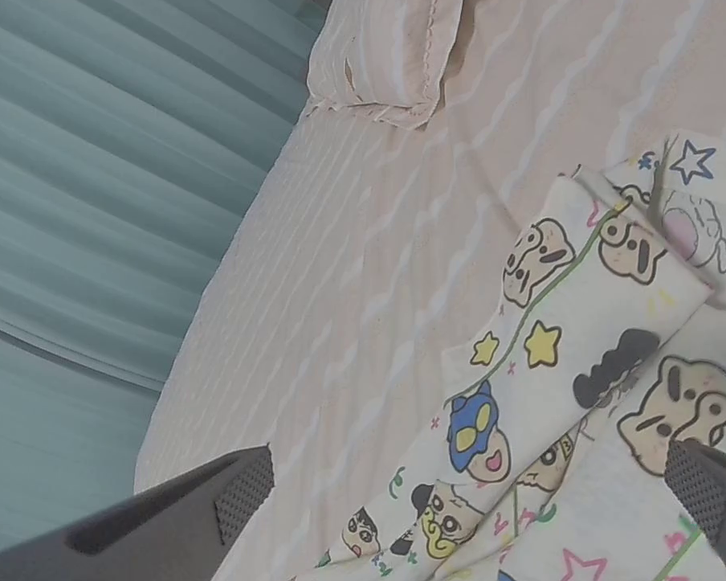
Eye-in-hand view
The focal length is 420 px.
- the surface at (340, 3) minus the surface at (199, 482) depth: 75.2 cm
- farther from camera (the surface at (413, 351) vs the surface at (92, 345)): the surface at (92, 345)
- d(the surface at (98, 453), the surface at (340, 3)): 205.6 cm
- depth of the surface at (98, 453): 178.2 cm
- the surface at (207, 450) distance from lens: 75.5 cm
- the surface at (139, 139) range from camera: 140.1 cm
